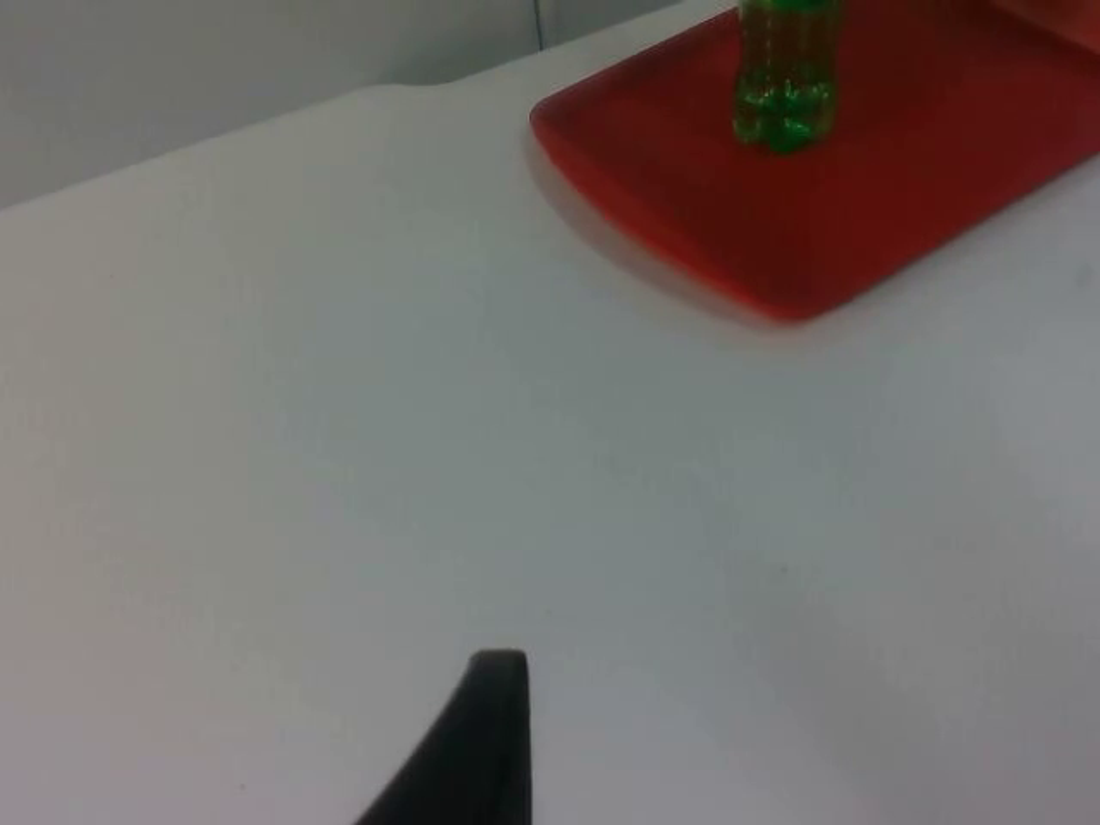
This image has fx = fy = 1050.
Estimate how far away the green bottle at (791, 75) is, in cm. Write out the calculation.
Physical size: about 5.5 cm
Edges: (739, 73), (833, 77)
Size in the image = sqrt((833 - 739)^2 + (77 - 73)^2) = 94 px
Depth = focal length * physical size / size in the image = 1050 * 5.5 / 94 = 61.4 cm
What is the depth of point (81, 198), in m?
0.691
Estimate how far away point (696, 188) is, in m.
0.634
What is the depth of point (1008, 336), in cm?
53.9
